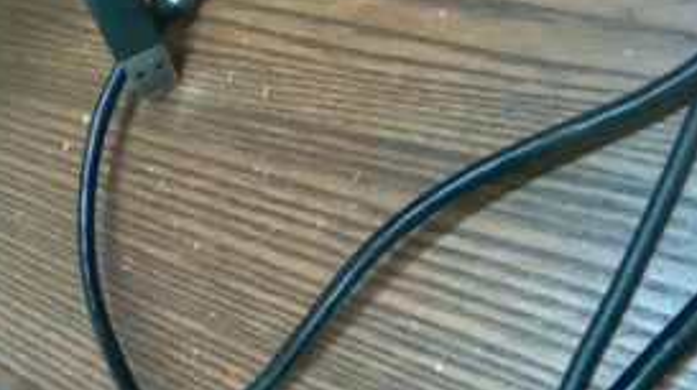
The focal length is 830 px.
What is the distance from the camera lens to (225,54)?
0.218m

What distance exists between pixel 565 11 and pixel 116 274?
0.435 ft

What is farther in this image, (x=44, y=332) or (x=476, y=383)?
(x=44, y=332)

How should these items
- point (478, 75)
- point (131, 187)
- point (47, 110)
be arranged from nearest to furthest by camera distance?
point (478, 75) < point (131, 187) < point (47, 110)

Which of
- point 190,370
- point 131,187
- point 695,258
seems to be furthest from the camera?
point 131,187

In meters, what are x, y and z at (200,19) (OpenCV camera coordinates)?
(-0.041, -0.049, 0.225)

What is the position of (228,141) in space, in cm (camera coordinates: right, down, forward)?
(-3.2, -1.4, 21.2)

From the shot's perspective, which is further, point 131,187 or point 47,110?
point 47,110

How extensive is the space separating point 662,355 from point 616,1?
0.226 ft

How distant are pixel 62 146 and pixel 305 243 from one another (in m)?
0.094

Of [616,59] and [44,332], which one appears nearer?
[616,59]

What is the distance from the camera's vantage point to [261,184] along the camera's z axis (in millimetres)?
205

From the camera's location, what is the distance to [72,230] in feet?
0.772

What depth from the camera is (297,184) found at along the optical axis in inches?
7.86

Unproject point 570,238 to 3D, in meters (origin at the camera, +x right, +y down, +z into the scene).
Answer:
(0.042, 0.008, 0.167)

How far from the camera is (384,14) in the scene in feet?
0.644

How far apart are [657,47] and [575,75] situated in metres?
0.016

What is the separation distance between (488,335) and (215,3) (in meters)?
0.115

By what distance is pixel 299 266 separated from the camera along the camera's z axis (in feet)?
0.641

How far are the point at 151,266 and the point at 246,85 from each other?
2.14 inches

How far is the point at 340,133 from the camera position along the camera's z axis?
0.196 metres

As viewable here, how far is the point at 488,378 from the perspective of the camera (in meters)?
0.170

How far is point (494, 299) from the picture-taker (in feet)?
0.565
